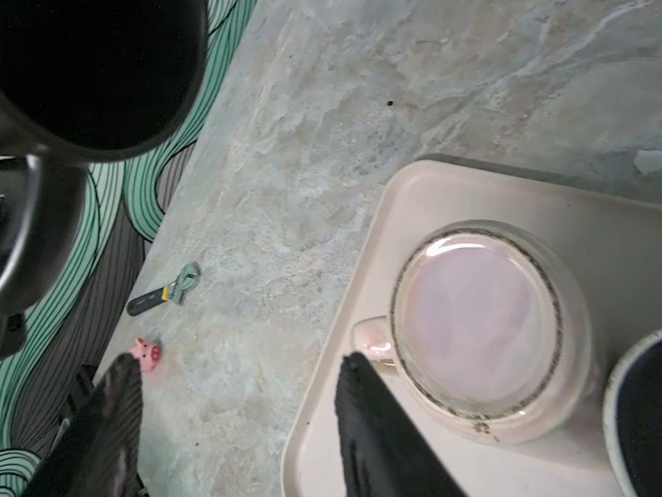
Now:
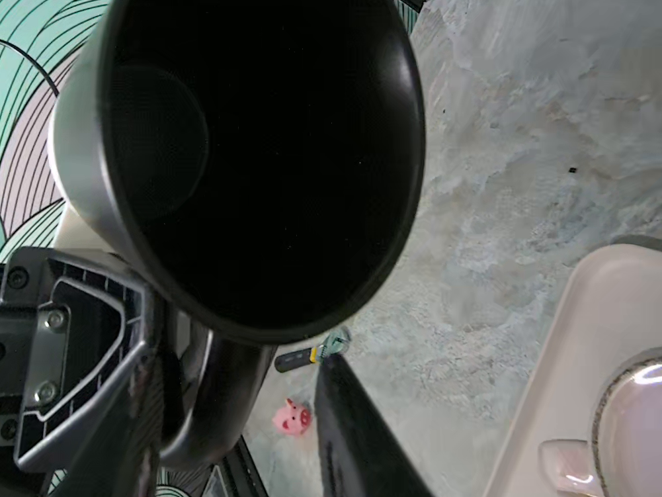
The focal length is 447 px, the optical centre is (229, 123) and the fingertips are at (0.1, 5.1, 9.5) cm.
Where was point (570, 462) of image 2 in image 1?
[373, 336]
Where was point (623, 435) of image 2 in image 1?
[413, 300]
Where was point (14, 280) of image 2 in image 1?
out of view
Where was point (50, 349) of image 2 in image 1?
out of view
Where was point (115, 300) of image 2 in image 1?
out of view
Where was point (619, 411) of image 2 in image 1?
[411, 283]
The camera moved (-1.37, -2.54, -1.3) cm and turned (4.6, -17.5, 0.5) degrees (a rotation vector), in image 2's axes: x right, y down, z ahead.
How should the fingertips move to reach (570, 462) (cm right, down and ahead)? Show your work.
Same point in image 1: (373, 336)
Lens distortion: small, but non-square pixels can throw off triangulation
Estimated depth ≈ 20.8 cm
Right of the camera ≈ 15.9 cm
Down from the camera ≈ 14.8 cm
Offset = (right, down, depth) − fingertips = (15.9, 14.8, 20.8) − (0.1, 5.1, 9.5) = (15.8, 9.7, 11.3) cm
Between the fingers? no
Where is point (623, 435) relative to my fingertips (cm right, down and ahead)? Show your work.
Same point in image 1: (413, 300)
Lens distortion: small, but non-square pixels can throw off triangulation
Estimated depth ≈ 18.5 cm
Right of the camera ≈ 16.3 cm
Down from the camera ≈ 12.1 cm
Offset = (right, down, depth) − fingertips = (16.3, 12.1, 18.5) − (0.1, 5.1, 9.5) = (16.2, 7.0, 9.0) cm
Between the fingers? no
